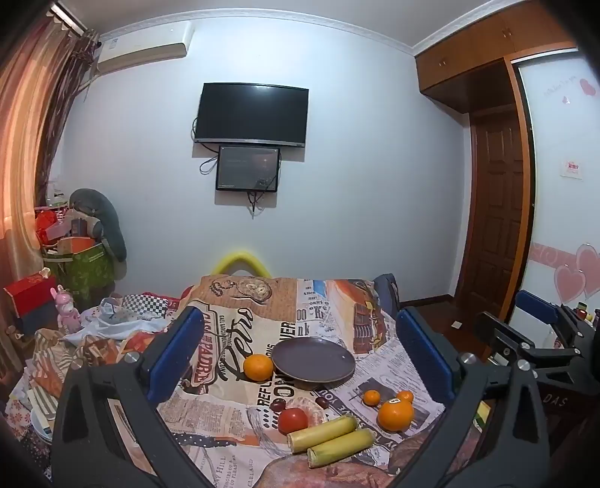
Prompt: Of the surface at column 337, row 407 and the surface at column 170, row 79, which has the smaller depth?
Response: surface at column 337, row 407

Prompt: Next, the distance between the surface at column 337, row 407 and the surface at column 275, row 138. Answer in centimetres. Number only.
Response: 143.4

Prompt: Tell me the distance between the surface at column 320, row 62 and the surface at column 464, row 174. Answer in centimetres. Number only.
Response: 174.6

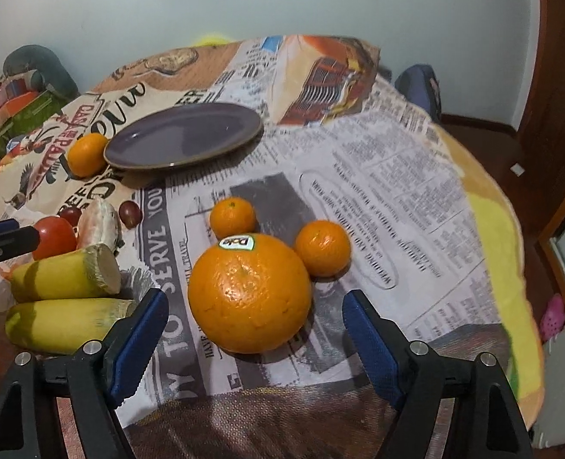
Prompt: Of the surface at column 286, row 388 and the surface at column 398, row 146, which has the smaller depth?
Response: surface at column 286, row 388

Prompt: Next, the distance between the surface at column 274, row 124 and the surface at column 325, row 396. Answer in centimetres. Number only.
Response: 28.6

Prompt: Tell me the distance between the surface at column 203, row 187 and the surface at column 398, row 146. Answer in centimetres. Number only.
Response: 20.9

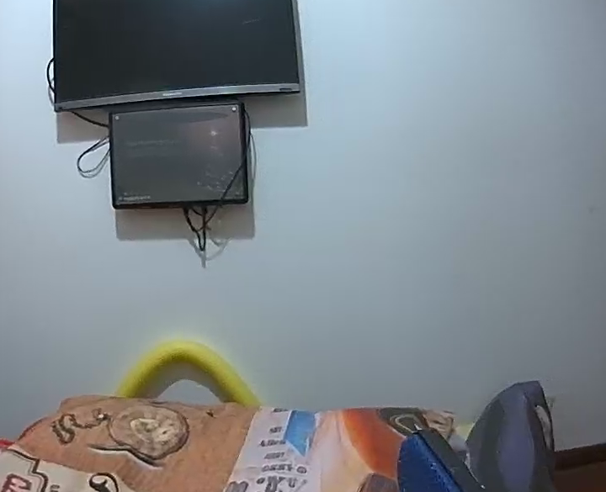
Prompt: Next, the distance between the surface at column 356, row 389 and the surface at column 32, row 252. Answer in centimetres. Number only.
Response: 112.0

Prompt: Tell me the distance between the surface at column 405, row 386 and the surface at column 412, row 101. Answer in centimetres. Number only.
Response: 88.2

